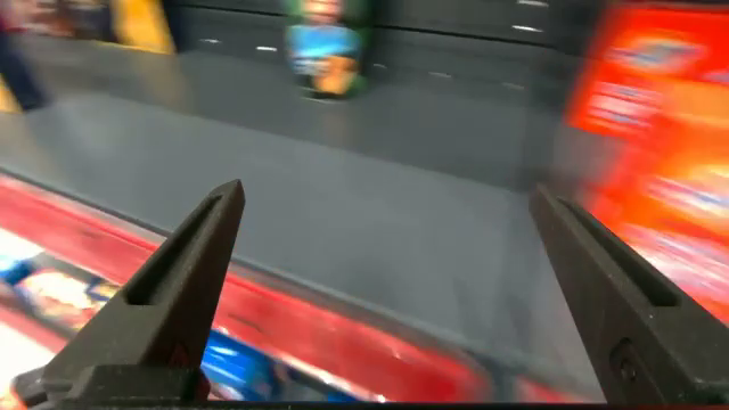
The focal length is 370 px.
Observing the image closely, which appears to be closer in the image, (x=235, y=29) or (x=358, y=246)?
(x=358, y=246)

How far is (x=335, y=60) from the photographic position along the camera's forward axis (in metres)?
0.375

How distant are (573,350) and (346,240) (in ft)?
0.466

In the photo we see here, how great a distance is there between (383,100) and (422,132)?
0.070 m

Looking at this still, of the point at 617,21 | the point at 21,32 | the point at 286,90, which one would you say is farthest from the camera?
the point at 21,32

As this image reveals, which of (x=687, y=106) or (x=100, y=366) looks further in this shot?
(x=687, y=106)

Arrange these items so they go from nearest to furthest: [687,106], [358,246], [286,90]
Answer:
[687,106] < [358,246] < [286,90]

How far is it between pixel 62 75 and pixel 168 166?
27.6 centimetres

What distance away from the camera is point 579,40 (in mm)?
361

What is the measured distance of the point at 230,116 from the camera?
14.54 inches

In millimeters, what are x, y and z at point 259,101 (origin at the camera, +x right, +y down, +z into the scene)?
(-109, -108, 392)

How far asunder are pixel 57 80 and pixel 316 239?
41.3cm

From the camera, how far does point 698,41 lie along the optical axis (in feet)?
0.982

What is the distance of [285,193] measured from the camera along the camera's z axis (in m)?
0.282

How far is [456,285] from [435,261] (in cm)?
2.1

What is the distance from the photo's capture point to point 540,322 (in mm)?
207

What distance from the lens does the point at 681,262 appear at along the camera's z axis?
0.719 feet

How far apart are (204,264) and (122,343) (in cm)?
2.7

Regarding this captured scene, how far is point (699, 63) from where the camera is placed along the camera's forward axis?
1.008 feet

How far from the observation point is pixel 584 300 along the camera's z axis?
93mm

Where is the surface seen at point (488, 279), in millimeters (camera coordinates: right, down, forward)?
(75, 45, 226)

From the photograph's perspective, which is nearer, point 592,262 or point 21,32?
point 592,262

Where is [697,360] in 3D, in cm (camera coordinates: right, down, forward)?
(5.8, 2.7, 6.5)
